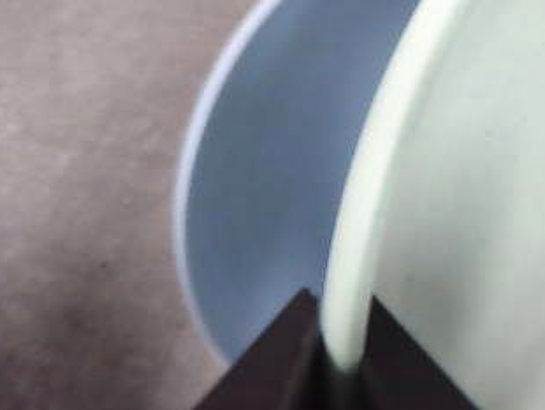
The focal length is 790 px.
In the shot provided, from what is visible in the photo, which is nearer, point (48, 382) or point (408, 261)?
point (408, 261)

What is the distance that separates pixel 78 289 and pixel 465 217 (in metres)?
0.362

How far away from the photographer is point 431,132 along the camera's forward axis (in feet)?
0.434

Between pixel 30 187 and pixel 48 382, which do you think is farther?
pixel 30 187

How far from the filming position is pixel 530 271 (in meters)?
0.172

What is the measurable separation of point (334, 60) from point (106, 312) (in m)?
0.231

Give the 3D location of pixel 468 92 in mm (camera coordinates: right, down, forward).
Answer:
(35, -20, 138)

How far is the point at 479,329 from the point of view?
16.3 cm

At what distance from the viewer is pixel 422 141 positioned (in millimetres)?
131

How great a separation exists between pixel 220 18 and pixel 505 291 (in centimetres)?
41.0

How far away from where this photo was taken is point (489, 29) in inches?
5.29

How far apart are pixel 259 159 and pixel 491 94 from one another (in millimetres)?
161

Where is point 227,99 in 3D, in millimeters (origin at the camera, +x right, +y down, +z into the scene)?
(-15, -36, 269)

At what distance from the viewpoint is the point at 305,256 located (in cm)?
32.9

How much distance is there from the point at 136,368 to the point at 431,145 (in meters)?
0.337

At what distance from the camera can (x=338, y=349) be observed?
0.105 metres

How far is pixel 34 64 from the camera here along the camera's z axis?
0.583 meters

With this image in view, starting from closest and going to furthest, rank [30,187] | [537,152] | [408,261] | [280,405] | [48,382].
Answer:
1. [280,405]
2. [408,261]
3. [537,152]
4. [48,382]
5. [30,187]

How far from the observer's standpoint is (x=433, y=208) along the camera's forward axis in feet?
0.462

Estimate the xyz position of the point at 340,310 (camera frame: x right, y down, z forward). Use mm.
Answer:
(9, 13, 104)

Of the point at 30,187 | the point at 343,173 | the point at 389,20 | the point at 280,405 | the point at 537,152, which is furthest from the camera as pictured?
the point at 30,187

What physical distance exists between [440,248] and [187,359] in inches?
12.00

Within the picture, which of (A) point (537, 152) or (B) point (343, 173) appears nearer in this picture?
(A) point (537, 152)
